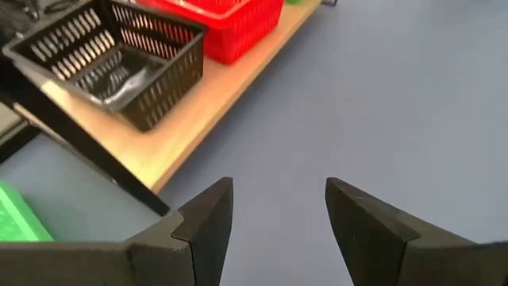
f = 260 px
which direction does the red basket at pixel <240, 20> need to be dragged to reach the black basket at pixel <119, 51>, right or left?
Left.
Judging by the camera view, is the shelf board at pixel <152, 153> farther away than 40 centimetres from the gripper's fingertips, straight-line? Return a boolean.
False
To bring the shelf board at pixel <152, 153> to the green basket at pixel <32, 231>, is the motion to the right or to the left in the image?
Left.
